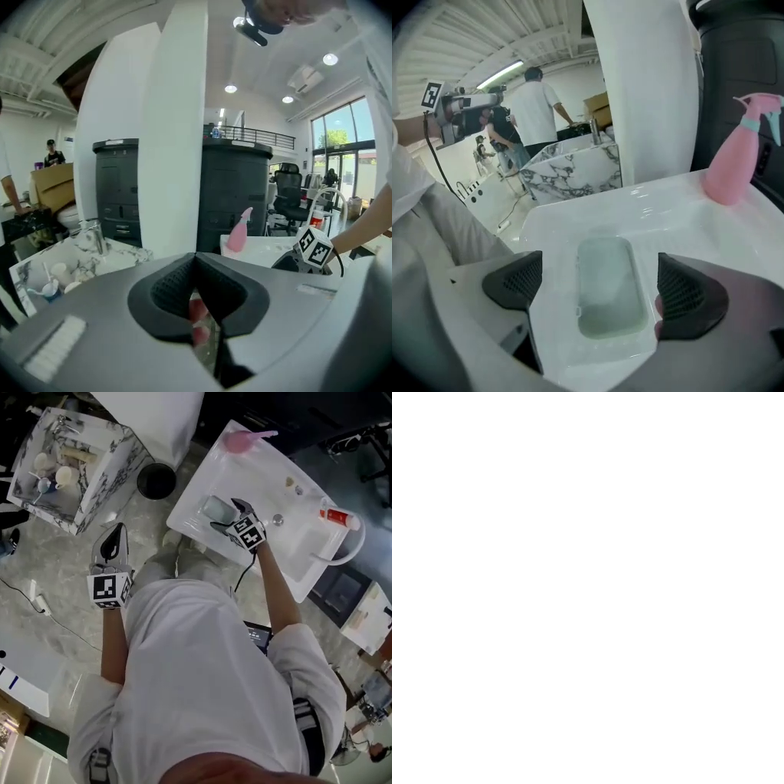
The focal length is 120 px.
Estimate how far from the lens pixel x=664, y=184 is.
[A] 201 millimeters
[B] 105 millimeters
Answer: [A]
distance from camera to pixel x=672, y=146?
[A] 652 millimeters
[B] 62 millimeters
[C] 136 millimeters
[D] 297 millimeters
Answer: [D]
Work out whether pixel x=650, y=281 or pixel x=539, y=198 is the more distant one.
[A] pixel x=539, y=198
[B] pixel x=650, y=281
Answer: [A]
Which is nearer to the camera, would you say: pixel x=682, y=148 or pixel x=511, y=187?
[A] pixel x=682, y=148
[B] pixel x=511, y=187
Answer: [A]
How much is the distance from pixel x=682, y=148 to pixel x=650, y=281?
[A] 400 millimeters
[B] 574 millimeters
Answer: [A]
